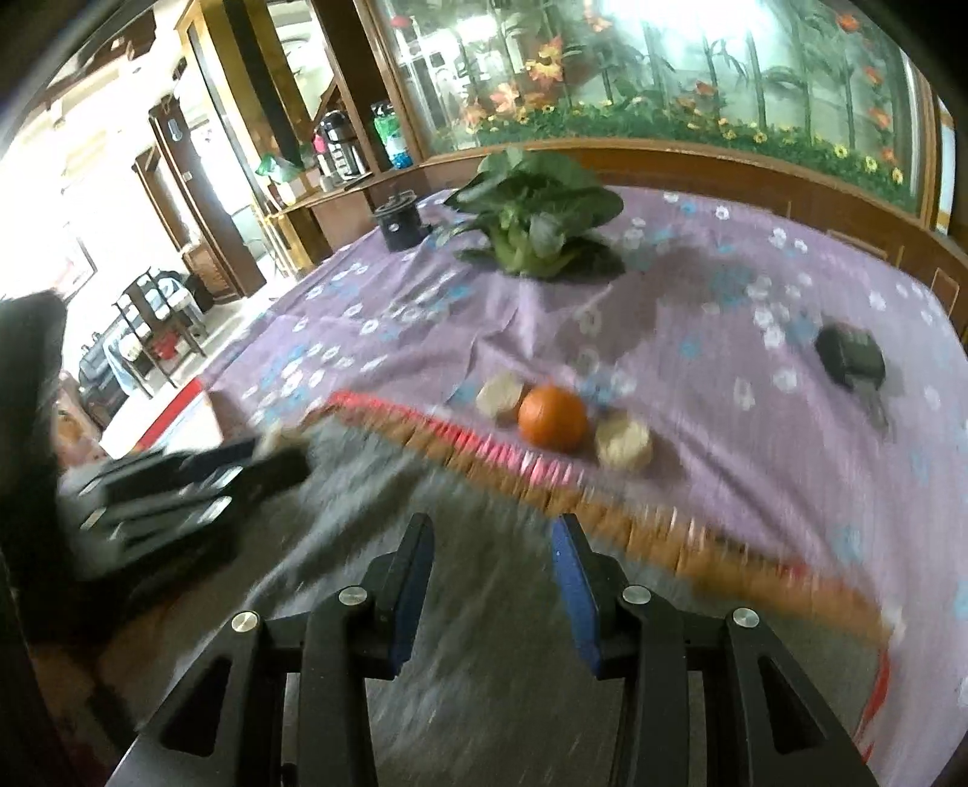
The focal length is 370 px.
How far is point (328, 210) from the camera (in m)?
1.341
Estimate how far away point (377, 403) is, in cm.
23.8
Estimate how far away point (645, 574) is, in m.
0.137
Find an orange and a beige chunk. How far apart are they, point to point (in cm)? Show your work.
Orange: pixel (552, 419), depth ≈ 17.4 cm
Beige chunk: pixel (623, 441), depth ≈ 16.9 cm
Offset in the image plane ≈ 3.5 cm
Depth offset = 17.4 - 16.9 = 0.5 cm
Straight-line distance = √(offset in the image plane² + depth offset²) = √(3.5² + 0.5²) = 3.5 cm
